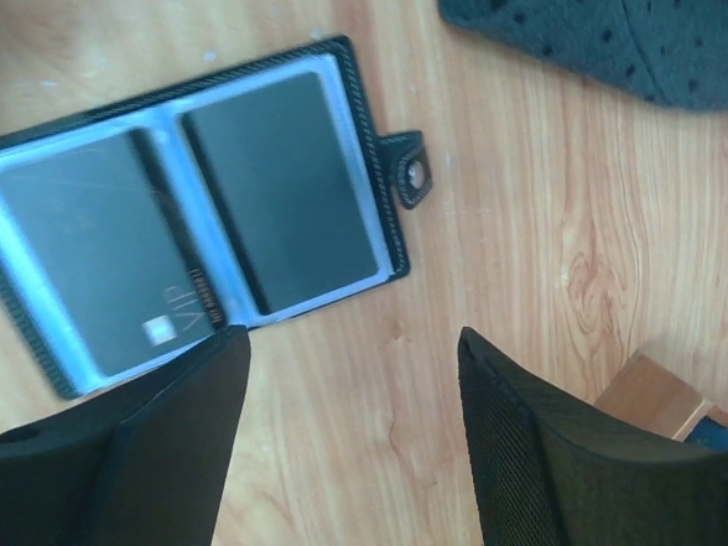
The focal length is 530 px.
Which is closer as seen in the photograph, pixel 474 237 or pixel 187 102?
pixel 187 102

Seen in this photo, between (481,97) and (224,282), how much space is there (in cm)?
13.2

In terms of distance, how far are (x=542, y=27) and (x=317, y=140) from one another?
0.09m

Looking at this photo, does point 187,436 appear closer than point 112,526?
No

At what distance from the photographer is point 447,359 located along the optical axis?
0.26 meters

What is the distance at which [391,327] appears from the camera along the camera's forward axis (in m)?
0.25

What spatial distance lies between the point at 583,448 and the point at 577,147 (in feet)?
0.68

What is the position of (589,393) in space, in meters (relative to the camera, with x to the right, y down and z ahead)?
(0.125, 0.066, 0.293)

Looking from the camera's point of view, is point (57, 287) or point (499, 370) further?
point (57, 287)

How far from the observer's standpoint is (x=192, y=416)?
0.338 ft

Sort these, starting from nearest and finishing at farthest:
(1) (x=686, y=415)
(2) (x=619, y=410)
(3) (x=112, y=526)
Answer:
(3) (x=112, y=526)
(1) (x=686, y=415)
(2) (x=619, y=410)

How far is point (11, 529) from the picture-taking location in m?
0.06

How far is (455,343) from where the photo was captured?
0.26m

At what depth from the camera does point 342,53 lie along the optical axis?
0.20m

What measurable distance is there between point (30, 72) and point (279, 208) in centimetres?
9.8

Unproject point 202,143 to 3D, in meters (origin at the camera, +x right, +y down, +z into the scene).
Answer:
(-0.059, -0.048, 0.195)

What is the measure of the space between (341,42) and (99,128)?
0.09 m

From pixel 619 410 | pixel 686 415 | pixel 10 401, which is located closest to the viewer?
pixel 10 401

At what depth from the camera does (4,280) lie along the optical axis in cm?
19.6

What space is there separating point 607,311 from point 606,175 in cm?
7.3

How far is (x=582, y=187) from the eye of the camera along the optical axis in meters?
0.25

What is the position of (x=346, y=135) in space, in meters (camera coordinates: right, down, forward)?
(-0.007, -0.054, 0.208)

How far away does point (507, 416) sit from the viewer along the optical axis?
90 mm
